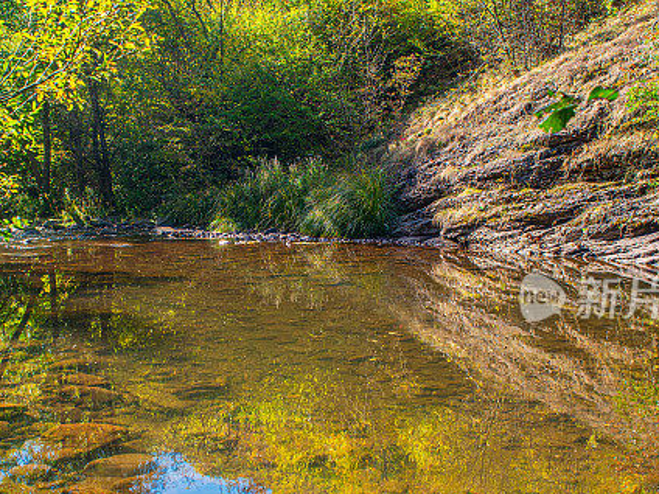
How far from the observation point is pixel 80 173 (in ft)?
75.1

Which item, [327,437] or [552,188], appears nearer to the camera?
[327,437]

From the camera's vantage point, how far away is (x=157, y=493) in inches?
143

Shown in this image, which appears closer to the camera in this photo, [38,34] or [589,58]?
[38,34]

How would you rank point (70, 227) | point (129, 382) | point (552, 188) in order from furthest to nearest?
point (70, 227) > point (552, 188) > point (129, 382)

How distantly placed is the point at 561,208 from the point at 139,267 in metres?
8.19

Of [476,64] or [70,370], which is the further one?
[476,64]

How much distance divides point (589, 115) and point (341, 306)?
7.75m

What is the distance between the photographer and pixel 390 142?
18680 mm

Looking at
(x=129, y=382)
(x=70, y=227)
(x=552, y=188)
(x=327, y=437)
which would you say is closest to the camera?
(x=327, y=437)

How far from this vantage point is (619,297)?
8.63 metres

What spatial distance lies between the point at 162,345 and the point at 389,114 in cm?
1548

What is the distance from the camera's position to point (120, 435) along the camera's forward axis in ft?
14.1

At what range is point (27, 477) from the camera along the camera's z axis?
3633 mm

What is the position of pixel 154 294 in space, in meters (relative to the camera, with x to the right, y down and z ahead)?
(-2.61, 0.70, 9.30)

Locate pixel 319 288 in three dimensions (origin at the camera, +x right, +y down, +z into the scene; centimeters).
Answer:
(-18, 62, 956)

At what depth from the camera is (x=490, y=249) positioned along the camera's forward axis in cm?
1359

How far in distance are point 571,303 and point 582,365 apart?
2568 millimetres

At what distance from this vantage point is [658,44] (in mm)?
13226

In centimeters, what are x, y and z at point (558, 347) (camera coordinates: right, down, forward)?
(216, 98, 646)

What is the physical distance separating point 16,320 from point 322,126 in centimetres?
1461

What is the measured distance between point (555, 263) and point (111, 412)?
29.6ft

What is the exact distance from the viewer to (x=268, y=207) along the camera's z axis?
1774 cm
